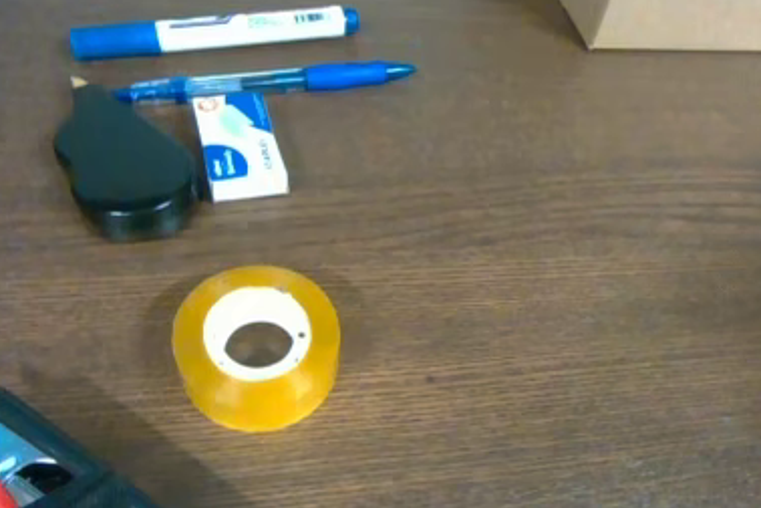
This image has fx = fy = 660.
Does hugging the right side of the frame give more or less clearance from the tape roll than hugging the left side?
More.
Which side edge of the image, left or right, would the tape roll reach first if pushed sideways along the shortest route out?
Left.
